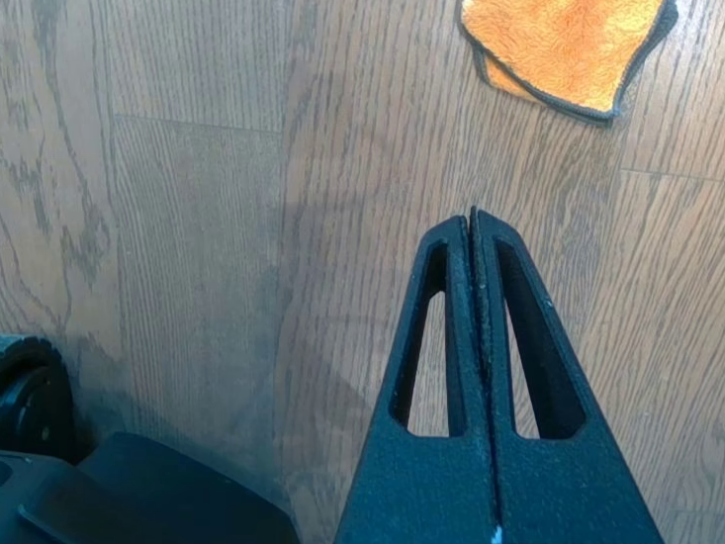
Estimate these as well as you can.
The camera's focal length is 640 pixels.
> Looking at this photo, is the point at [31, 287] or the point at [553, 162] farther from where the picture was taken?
the point at [31, 287]
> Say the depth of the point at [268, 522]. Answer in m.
0.562 metres
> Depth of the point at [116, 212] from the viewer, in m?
0.508 metres
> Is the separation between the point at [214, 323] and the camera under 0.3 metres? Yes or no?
no
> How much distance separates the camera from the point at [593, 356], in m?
0.507 metres
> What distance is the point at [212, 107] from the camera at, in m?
0.469 metres
